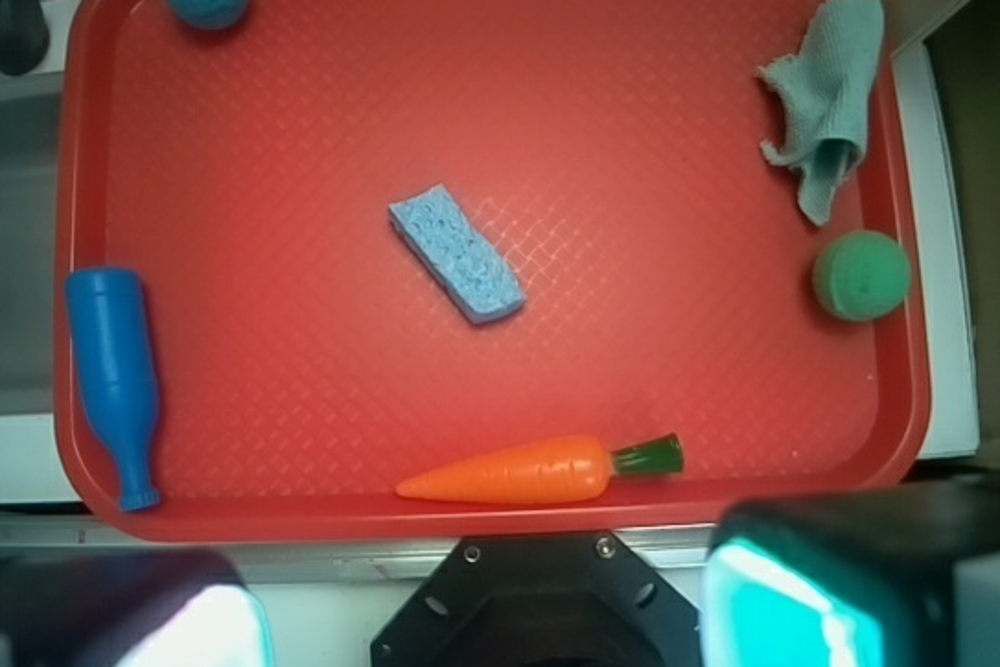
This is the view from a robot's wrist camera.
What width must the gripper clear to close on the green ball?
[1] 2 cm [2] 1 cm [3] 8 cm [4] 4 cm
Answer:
4
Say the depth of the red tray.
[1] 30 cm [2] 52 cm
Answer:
1
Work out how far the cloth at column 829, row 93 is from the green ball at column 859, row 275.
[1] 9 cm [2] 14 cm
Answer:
1
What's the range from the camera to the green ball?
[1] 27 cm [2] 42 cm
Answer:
1
